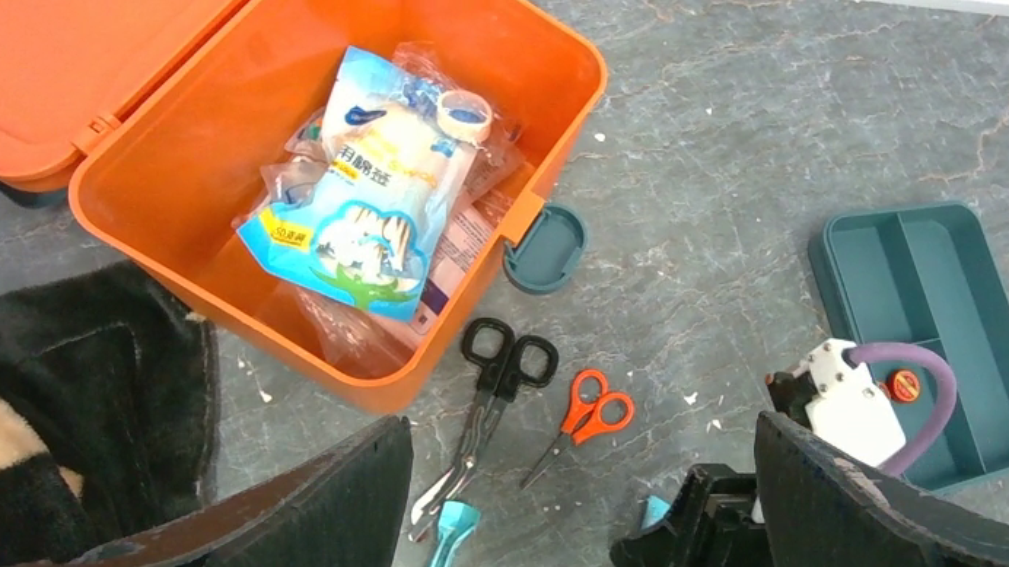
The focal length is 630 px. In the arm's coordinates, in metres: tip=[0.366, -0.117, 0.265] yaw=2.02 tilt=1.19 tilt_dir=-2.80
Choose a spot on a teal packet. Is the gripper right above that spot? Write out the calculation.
Teal packet: at (344, 242)
Where the gripper would land: (481, 498)
Error right in the picture ~ -0.081 m
Error up in the picture ~ 0.119 m
Picture right, in the arm's axes = (cos(yaw), sin(yaw)) = (cos(2.02), sin(2.02)) = (-0.434, 0.901)
Picture up, in the arm's axes = (-sin(yaw), cos(yaw)) = (-0.901, -0.434)
Move = error right * picture right + error up * picture up = -0.081 * (-0.434, 0.901) + 0.119 * (-0.901, -0.434) = (-0.072, -0.125) m
Target = tip + move = (0.366, -0.117) + (-0.072, -0.125) = (0.294, -0.242) m
Length of the move = sqrt((-0.072)**2 + (-0.125)**2) = 0.144 m
Lined up (within 0.02 m)? 0.144 >= 0.02, so no
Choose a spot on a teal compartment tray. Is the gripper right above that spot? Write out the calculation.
Teal compartment tray: at (907, 276)
Where the gripper would land: (481, 498)
Error right in the picture ~ 0.324 m
Error up in the picture ~ 0.172 m
Picture right, in the arm's axes = (cos(yaw), sin(yaw)) = (cos(2.02), sin(2.02)) = (-0.434, 0.901)
Picture up, in the arm's axes = (-sin(yaw), cos(yaw)) = (-0.901, -0.434)
Move = error right * picture right + error up * picture up = 0.324 * (-0.434, 0.901) + 0.172 * (-0.901, -0.434) = (-0.296, 0.217) m
Target = tip + move = (0.366, -0.117) + (-0.296, 0.217) = (0.070, 0.100) m
Length of the move = sqrt((-0.296)**2 + 0.217**2) = 0.367 m
Lined up (within 0.02 m)? 0.367 >= 0.02, so no
